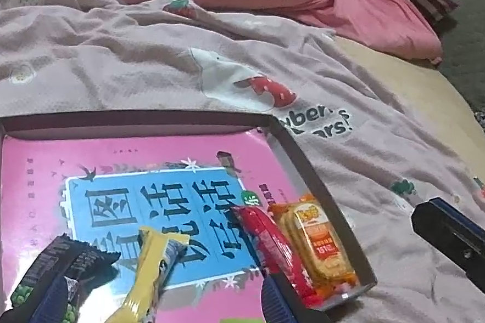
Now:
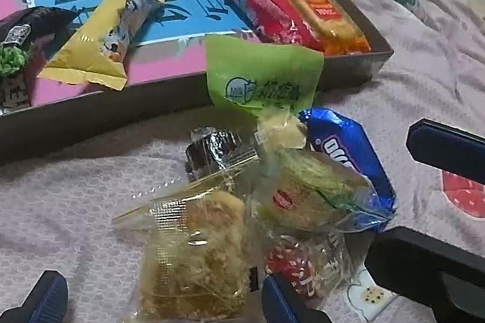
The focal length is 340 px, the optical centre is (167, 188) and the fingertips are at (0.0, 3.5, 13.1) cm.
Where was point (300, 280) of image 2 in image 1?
out of view
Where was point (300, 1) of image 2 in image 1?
[305, 238]
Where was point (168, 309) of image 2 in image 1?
out of view
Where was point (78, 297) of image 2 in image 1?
out of view
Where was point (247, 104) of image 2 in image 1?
out of view
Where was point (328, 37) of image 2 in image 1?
[322, 279]
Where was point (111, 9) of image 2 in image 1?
[148, 282]
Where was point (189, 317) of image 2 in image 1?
out of view
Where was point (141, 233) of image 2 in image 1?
out of view
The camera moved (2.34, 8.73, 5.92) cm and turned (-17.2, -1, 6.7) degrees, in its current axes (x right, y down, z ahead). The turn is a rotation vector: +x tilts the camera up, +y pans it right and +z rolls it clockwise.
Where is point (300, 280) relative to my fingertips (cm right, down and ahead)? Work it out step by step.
Match in image 1: out of view, so can't triangulate
Depth ≈ 11.9 cm
Right of the camera ≈ 5.0 cm
Down from the camera ≈ 3.5 cm
From the fingertips = (right, down, depth) − fingertips = (5.0, 3.5, 11.9) − (0.0, 3.5, 13.1) = (5.0, 0.0, -1.2) cm
If I closed now, would that point be between the fingertips? no
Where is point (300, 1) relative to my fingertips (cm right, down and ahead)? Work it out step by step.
Match in image 1: (305, 238)
Lens distortion: too large to triangulate
Depth ≈ 21.3 cm
Right of the camera ≈ 10.0 cm
Down from the camera ≈ -14.1 cm
From the fingertips = (right, down, depth) − fingertips = (10.0, -14.1, 21.3) − (0.0, 3.5, 13.1) = (10.0, -17.6, 8.2) cm
If I closed now, would that point be between the fingertips? no
